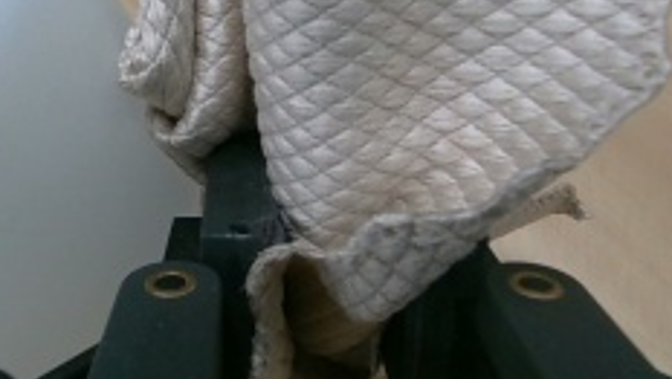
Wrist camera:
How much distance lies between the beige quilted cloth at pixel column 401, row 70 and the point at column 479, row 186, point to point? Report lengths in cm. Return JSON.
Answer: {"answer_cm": 1.4}
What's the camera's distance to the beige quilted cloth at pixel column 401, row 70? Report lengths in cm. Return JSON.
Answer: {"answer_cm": 6.2}
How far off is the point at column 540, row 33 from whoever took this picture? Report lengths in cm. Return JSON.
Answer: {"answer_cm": 5.8}
